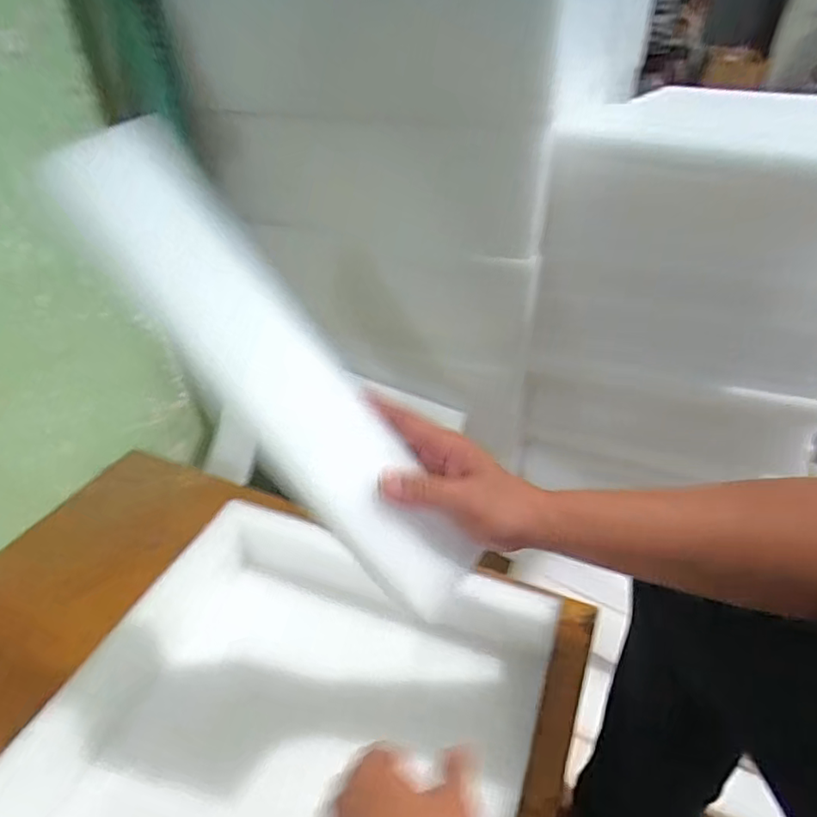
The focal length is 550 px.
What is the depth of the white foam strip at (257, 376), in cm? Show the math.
Endpoints: (89, 135), (441, 611)
Real size: about 38.7 cm
Size in the image = sqrt((441 - 89)^2 + (611 - 135)^2) = 592 px
Depth = focal length * real size / size in the image = 550 * 38.7 / 592 = 36.0 cm
